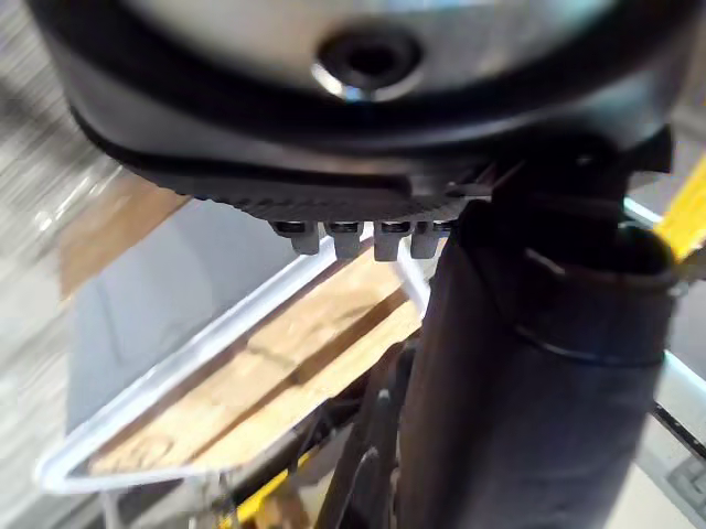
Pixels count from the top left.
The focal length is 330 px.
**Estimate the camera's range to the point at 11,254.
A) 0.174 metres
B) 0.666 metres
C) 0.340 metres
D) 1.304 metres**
B)

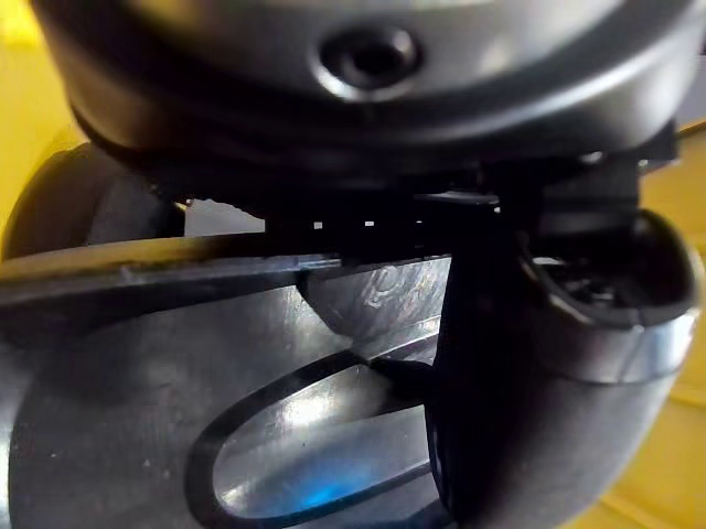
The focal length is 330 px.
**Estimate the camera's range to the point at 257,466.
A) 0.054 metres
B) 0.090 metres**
B)

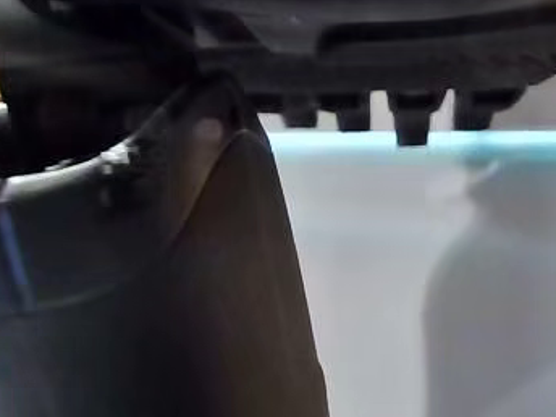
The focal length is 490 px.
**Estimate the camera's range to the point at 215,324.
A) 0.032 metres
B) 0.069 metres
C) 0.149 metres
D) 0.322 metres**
B)

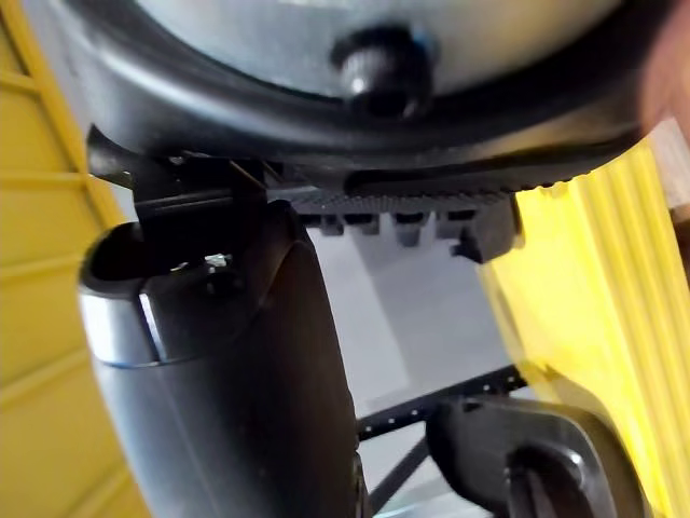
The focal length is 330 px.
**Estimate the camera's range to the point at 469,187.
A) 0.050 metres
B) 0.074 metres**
B)

